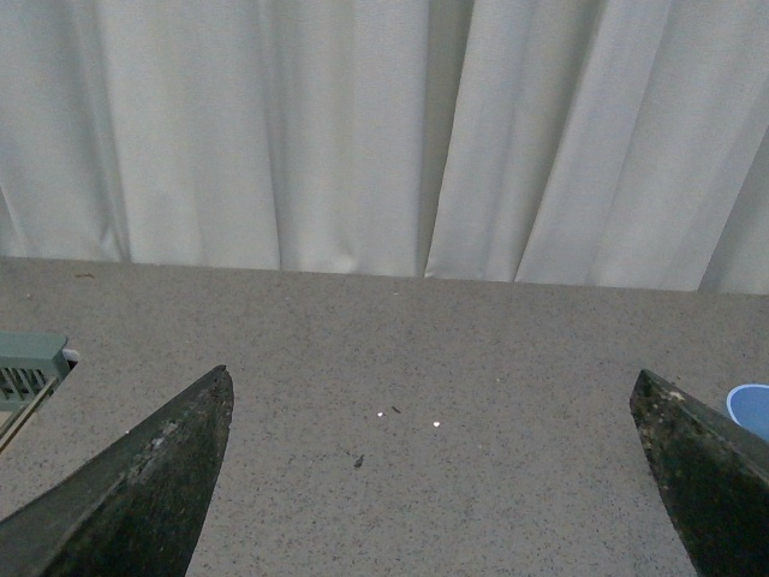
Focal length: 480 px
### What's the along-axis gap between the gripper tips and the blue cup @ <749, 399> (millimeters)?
~199 millimeters

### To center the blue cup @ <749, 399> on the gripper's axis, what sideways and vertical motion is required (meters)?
0.273 meters right, then 0.183 meters down

